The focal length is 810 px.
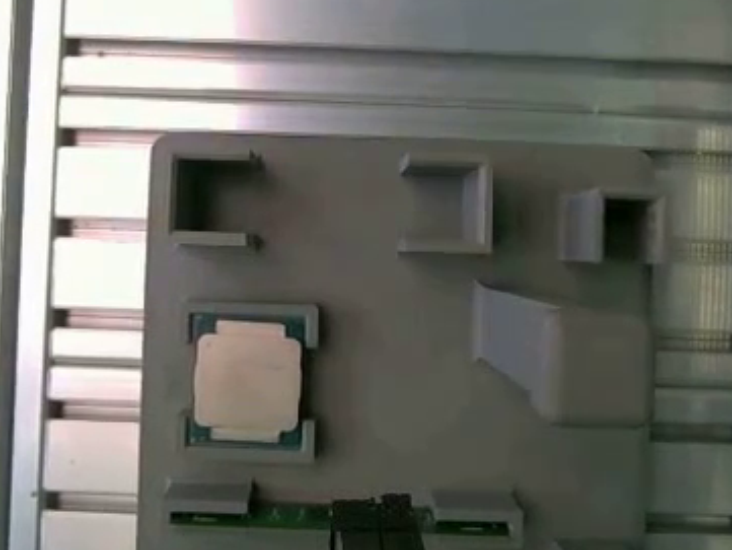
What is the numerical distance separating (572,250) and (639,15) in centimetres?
11.3

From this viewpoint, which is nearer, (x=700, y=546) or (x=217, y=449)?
(x=217, y=449)

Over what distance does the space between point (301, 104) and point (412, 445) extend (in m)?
0.155

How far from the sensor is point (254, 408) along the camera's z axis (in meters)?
0.332

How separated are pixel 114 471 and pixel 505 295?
187 mm

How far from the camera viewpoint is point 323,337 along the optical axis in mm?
347

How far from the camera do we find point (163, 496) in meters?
0.346

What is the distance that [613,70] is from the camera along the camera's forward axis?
35.6cm

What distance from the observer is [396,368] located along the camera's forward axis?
1.146ft

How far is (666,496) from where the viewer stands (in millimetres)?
365

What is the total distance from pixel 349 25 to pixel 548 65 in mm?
90

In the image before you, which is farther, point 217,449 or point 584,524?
point 584,524

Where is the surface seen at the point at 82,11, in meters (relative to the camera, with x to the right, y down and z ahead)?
(-0.126, -0.117, 0.344)

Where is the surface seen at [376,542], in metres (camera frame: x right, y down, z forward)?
(0.002, 0.044, 0.135)

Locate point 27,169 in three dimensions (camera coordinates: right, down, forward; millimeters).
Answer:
(-149, -46, 345)

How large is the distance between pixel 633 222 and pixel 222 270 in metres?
0.172

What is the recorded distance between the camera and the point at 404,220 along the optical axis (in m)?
0.347

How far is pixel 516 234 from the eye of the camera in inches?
13.77

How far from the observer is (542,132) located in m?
0.355

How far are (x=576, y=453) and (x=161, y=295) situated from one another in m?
0.191
